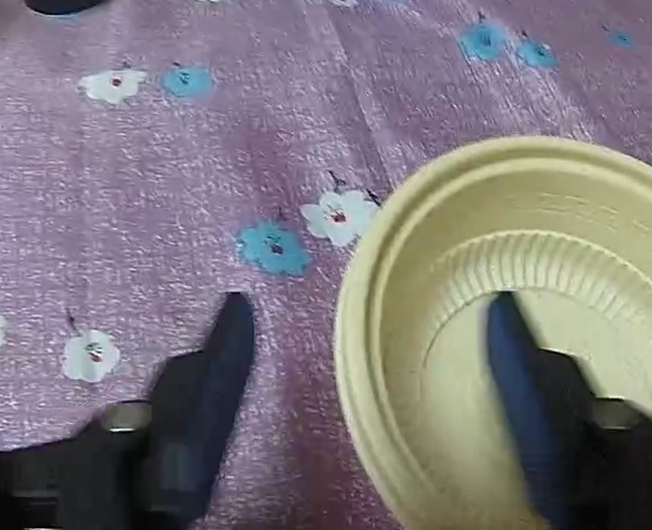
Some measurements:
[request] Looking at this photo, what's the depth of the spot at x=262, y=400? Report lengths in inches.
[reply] It's about 6.4 inches away.
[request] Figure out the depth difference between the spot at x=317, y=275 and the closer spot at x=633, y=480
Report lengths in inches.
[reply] Depth difference is 5.0 inches.
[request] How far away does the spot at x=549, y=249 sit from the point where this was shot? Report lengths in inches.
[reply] 6.3 inches from the camera.
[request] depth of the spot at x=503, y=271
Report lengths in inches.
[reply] Somewhere near 6.2 inches.
